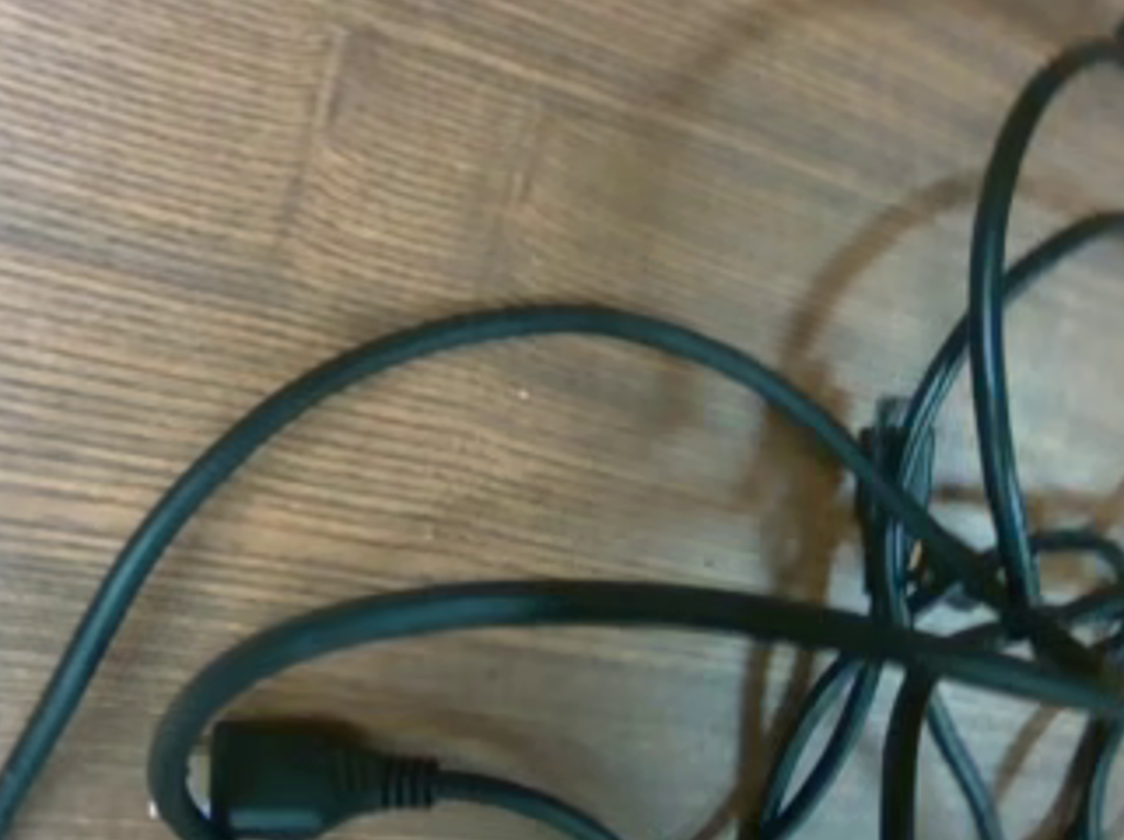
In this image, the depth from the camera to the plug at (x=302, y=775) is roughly 20.8 cm.
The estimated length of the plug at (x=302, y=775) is 4.4 cm.
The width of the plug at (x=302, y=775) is 2.2 cm.
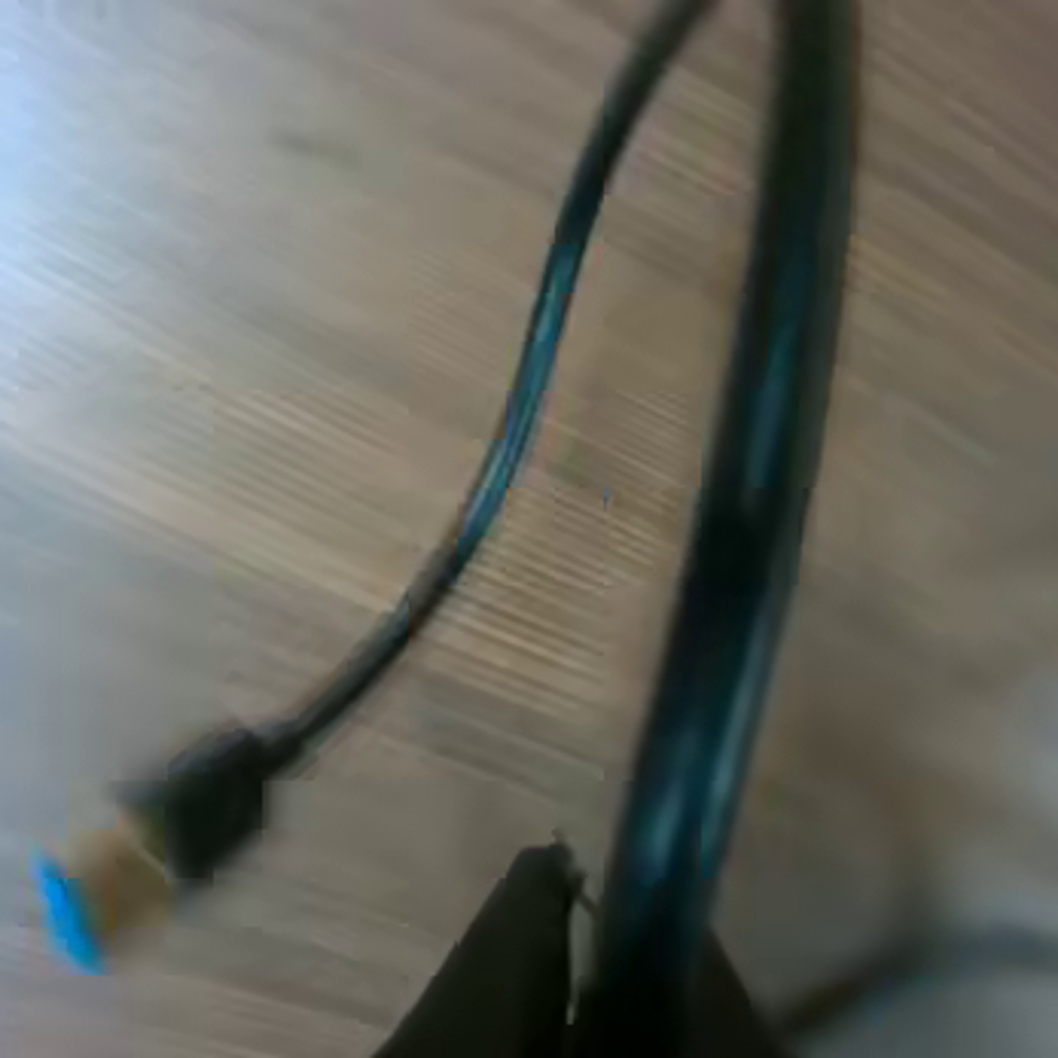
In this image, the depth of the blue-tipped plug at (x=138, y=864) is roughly 21.4 cm.
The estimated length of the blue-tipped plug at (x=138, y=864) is 6.0 cm.
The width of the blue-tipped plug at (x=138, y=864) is 2.7 cm.
